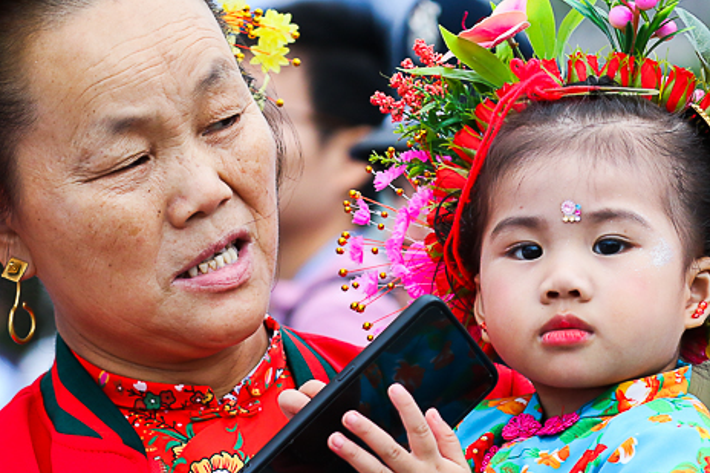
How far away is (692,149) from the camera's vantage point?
14.5ft

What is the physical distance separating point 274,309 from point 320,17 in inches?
31.0

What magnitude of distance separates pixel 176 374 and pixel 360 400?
26.2 inches

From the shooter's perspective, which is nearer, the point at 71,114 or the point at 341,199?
the point at 71,114

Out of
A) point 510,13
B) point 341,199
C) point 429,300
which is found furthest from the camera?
point 341,199

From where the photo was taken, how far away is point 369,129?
791cm

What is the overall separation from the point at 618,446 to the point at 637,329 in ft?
0.59

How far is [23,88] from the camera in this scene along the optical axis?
4130mm

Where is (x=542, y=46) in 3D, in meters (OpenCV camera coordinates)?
(0.30, -0.30, 4.67)

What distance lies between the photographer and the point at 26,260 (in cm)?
442

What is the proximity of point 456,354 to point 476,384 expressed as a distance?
0.09 meters

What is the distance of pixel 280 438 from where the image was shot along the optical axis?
12.4 ft

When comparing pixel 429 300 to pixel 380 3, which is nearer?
pixel 429 300

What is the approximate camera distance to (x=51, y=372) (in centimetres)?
443

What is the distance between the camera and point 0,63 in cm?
415

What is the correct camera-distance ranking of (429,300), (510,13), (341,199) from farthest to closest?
(341,199) → (510,13) → (429,300)

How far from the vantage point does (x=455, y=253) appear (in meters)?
4.63

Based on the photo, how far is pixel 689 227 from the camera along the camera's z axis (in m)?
4.35

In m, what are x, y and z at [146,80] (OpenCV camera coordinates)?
(-0.29, -0.22, 4.09)

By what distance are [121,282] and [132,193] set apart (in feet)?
0.47

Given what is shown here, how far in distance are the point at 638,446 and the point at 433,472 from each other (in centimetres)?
43

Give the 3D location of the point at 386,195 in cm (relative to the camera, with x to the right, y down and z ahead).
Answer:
(7, -9, 631)
